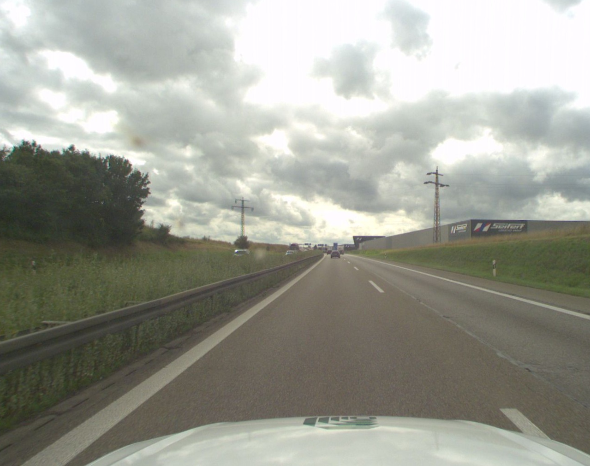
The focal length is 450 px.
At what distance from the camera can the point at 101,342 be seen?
5.66 meters

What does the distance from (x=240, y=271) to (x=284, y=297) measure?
6.53 ft

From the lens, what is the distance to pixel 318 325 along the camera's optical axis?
351 inches

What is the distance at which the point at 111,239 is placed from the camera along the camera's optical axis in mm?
43644

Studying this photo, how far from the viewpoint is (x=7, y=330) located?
16.1 ft

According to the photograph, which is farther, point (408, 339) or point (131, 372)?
point (408, 339)

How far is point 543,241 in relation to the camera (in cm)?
2587

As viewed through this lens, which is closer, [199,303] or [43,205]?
[199,303]

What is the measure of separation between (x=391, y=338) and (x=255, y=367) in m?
2.67

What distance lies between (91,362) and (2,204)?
1194 inches

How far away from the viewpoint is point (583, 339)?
22.5 feet

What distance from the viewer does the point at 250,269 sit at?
16.9 metres

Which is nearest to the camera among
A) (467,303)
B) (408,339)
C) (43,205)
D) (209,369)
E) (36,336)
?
(36,336)

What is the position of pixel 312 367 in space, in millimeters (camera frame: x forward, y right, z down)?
(5851, 258, 1751)

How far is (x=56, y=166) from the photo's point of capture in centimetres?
3520

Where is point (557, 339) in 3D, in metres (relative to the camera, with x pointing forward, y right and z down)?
(7.00, 4.37, 1.73)

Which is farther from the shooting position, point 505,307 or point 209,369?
point 505,307

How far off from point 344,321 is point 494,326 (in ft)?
9.85

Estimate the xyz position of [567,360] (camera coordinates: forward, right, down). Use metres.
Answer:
(5.70, 3.69, 1.70)

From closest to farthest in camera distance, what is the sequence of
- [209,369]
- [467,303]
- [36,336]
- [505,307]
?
[36,336] < [209,369] < [505,307] < [467,303]

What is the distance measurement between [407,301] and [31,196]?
3069 cm

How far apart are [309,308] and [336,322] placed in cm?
253

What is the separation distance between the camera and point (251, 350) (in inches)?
274
